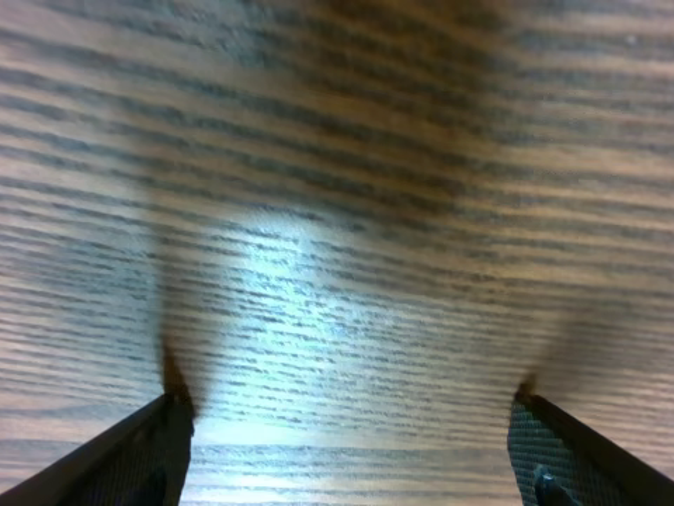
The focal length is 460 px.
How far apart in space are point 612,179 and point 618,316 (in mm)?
29

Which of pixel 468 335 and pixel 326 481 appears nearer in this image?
pixel 468 335

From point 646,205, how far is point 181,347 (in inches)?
3.30

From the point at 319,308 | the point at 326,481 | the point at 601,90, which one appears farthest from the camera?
the point at 326,481

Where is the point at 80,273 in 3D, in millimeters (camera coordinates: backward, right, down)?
(-78, -43, 3)

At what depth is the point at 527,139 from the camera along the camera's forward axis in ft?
0.208

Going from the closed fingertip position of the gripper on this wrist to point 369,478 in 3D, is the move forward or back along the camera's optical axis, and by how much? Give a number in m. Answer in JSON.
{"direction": "forward", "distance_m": 0.018}

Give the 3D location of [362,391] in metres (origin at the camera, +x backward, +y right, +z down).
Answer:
(-0.094, 0.005, 0.029)

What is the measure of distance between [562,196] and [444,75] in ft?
0.088

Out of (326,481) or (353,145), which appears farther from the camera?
(326,481)

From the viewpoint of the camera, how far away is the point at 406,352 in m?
0.087

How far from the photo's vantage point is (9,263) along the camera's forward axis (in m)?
0.077

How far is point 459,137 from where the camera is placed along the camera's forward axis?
0.208 feet

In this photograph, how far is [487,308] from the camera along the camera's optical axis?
8.1cm

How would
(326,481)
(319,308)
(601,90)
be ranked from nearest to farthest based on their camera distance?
(601,90), (319,308), (326,481)

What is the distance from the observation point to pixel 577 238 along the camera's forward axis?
0.237 ft

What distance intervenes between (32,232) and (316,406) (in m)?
0.062

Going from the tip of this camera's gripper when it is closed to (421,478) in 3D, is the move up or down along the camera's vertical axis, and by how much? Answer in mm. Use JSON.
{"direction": "down", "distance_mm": 22}

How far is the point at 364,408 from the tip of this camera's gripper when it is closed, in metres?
0.004

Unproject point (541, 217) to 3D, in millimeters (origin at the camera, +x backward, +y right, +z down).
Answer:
(-70, 32, -6)

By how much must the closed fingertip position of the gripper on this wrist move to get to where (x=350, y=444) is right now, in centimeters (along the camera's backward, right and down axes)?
(-1.0, 0.1, 1.0)

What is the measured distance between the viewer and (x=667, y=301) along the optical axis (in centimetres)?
8.0

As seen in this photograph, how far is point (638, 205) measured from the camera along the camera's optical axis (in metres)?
0.069

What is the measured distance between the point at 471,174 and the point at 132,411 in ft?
0.277

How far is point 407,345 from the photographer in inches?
3.40

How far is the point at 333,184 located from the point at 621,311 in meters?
0.058

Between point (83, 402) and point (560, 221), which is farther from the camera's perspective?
point (83, 402)
